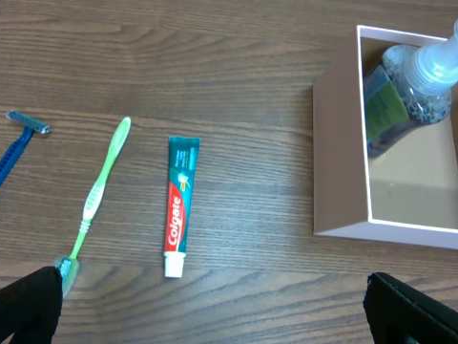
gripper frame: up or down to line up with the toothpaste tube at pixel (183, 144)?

Down

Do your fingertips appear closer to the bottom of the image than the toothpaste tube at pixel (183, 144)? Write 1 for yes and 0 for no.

1

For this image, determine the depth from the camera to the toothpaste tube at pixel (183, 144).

33.5 cm

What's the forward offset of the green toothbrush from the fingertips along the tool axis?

15.2 cm

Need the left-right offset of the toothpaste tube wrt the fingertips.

Left 3.4 cm

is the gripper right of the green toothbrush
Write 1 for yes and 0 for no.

1

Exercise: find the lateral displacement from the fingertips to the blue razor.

Left 18.8 cm

